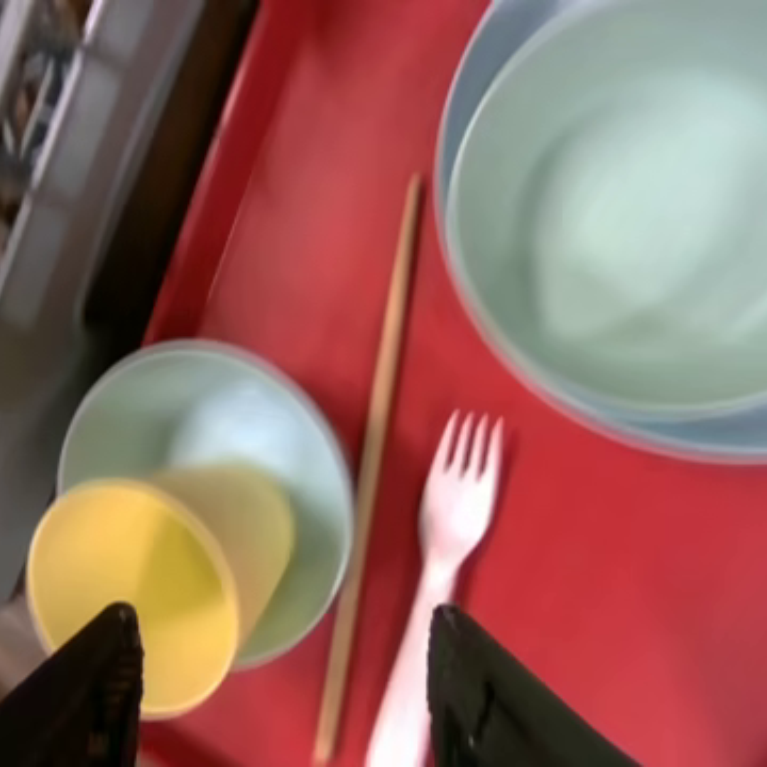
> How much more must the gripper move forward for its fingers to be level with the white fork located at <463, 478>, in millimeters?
around 150 millimetres
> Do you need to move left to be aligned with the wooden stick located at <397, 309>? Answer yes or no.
no
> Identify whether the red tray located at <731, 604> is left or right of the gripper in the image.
right
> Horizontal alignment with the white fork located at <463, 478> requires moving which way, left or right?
right
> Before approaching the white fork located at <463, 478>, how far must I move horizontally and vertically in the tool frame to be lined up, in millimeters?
67 millimetres to the right, then 70 millimetres down
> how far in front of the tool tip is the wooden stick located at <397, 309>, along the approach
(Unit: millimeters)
around 179 millimetres
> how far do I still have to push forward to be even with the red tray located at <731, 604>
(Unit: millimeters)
around 112 millimetres
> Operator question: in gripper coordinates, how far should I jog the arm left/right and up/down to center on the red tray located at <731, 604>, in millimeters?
153 millimetres to the right, then 96 millimetres down
